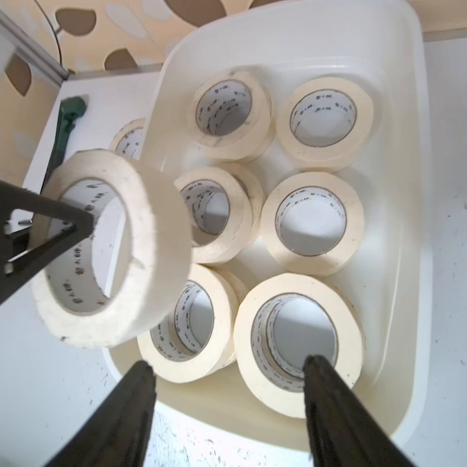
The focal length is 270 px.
**If the arms must not cross, with one working from the image's left and the other from its right, which object goes to the left arm, the top roll at (235, 97) or the cream art tape roll at (311, 217)?
[A] the cream art tape roll
[B] the top roll**
[B]

**To tow the top roll at (235, 97) farther from the cream art tape roll at (311, 217), which way should the robot drag it, left or right?
[A] left
[B] right**
[A]

